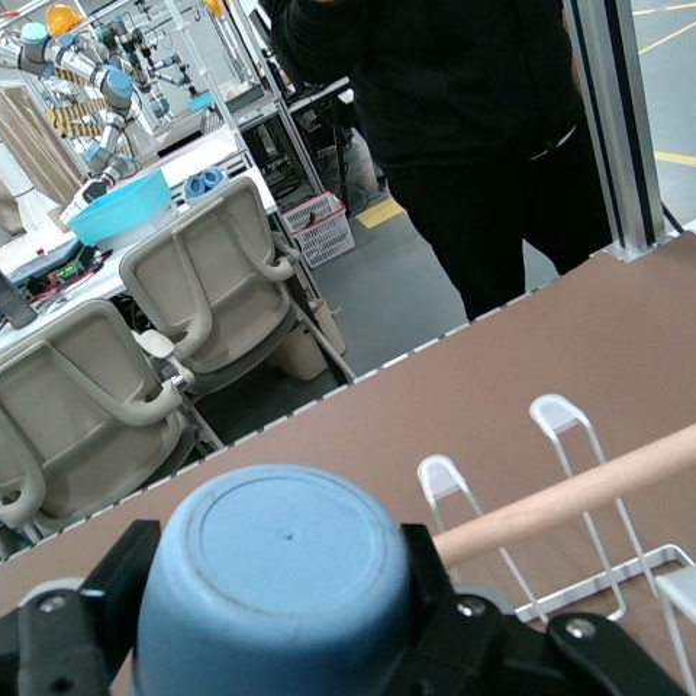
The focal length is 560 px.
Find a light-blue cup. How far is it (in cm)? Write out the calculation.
Pixel: (276, 595)
Edge pixels: (148, 580), (408, 580)
Apparent span = 408 - 148 = 260 px
Real span ≈ 5.6 cm
Distance from the camera = focal length · real span / apparent span = 560 · 5.6 / 260 = 12.1 cm
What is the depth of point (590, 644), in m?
0.099
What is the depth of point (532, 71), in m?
0.919
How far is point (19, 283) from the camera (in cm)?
185.3
